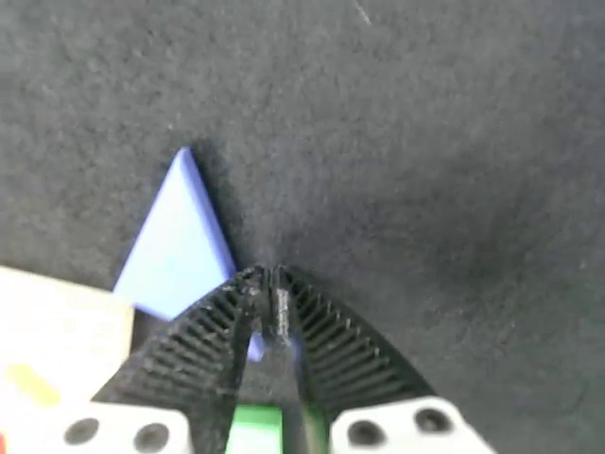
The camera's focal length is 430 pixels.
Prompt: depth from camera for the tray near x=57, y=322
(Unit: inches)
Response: 5.2 inches

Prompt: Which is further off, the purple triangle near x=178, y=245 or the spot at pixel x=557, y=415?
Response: The spot at pixel x=557, y=415

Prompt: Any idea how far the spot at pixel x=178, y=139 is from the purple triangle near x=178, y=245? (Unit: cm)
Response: 2.9 centimetres

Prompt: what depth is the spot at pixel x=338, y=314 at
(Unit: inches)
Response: 4.1 inches

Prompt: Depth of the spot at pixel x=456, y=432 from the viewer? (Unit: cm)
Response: 7.2 centimetres

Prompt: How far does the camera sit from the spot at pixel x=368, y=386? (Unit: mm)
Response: 85 millimetres

